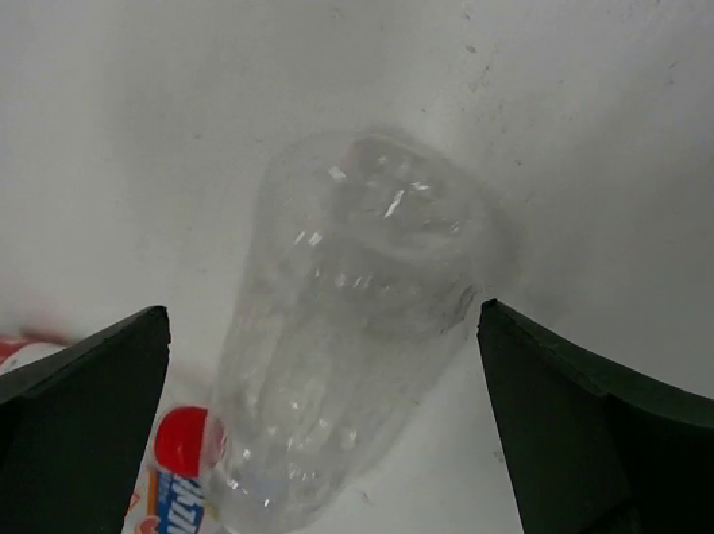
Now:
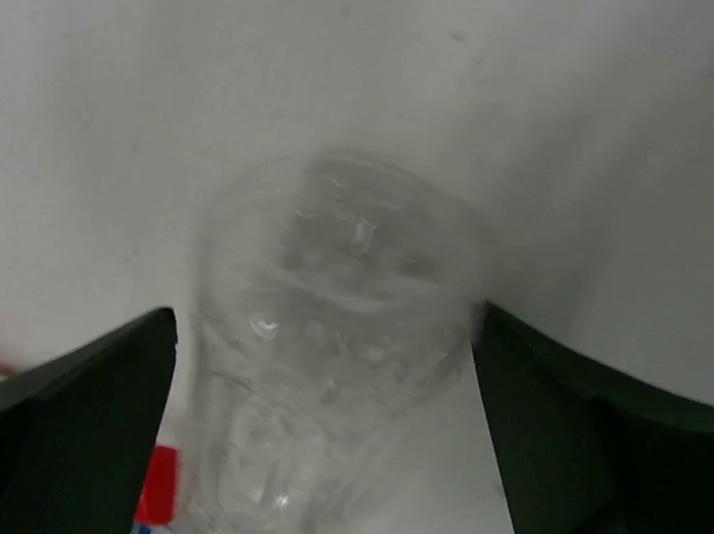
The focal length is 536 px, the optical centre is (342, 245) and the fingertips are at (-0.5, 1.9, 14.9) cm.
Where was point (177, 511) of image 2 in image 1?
[202, 464]
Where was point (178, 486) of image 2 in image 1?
[204, 441]
